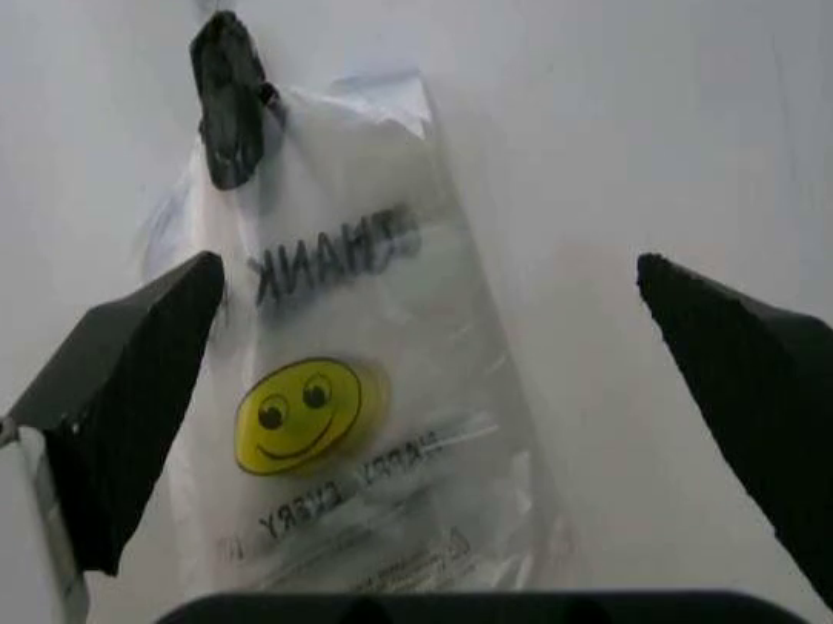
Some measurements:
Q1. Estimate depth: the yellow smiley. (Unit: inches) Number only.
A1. 15.8

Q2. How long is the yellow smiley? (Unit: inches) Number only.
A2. 4.7

